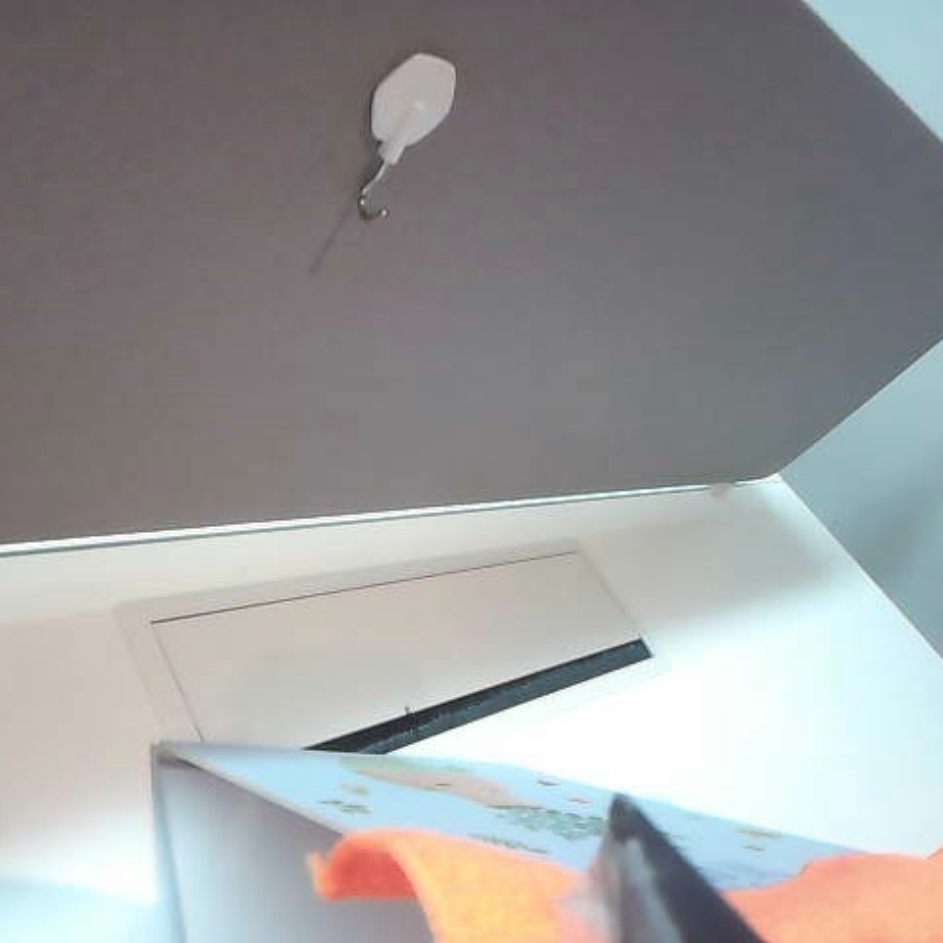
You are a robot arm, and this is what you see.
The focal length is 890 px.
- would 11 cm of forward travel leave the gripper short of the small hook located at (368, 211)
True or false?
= true
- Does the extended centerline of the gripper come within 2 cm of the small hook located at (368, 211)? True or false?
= true
